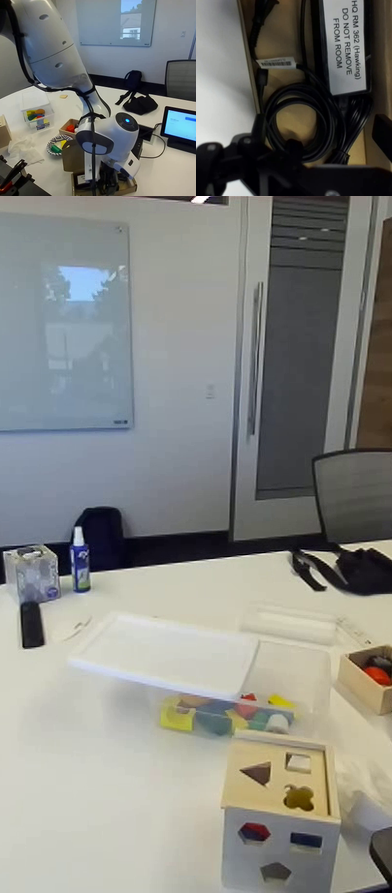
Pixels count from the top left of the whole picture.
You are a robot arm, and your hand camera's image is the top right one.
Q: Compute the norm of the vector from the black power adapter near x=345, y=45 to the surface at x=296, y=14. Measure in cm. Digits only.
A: 5.7
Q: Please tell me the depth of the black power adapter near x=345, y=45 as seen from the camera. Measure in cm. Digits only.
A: 18.8
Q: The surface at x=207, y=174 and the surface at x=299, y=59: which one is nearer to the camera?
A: surface at x=207, y=174
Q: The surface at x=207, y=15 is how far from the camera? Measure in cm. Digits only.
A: 18.4
